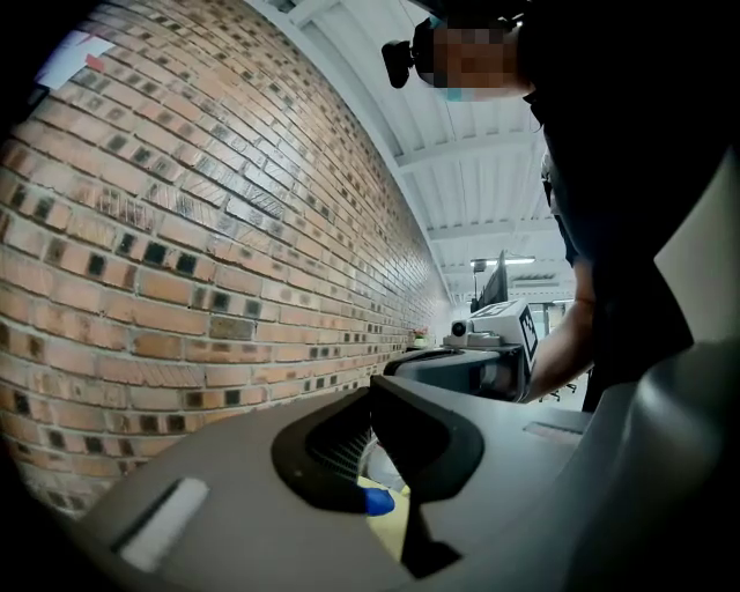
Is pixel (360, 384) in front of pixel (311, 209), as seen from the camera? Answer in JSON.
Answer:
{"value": false}
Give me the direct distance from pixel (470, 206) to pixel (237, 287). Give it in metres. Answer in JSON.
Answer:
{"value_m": 3.128}
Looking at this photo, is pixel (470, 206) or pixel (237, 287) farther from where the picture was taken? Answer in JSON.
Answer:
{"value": "pixel (470, 206)"}
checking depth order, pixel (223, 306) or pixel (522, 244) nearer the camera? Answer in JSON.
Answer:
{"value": "pixel (223, 306)"}
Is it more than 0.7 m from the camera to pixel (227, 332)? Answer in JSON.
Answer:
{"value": false}
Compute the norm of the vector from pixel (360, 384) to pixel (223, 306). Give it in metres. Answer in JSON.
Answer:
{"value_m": 0.760}
